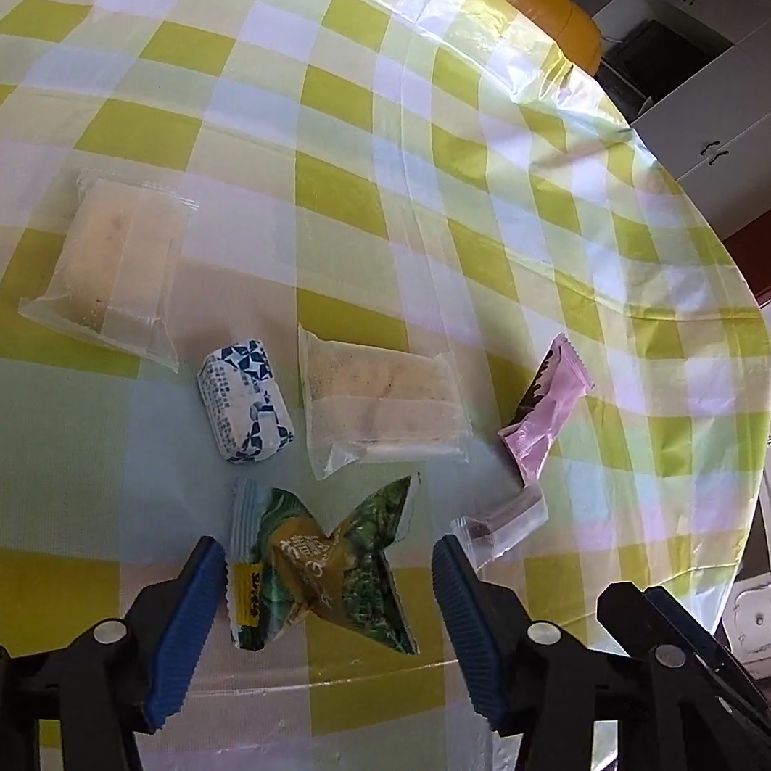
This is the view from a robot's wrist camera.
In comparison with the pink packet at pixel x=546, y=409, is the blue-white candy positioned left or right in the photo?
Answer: left
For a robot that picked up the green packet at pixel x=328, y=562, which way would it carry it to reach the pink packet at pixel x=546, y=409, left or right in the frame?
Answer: right
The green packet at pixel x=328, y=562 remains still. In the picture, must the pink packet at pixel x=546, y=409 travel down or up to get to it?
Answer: down
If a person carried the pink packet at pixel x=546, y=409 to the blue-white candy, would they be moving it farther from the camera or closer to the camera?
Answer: closer
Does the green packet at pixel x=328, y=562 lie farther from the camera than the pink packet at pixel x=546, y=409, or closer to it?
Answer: closer
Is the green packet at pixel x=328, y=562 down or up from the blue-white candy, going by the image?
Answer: down
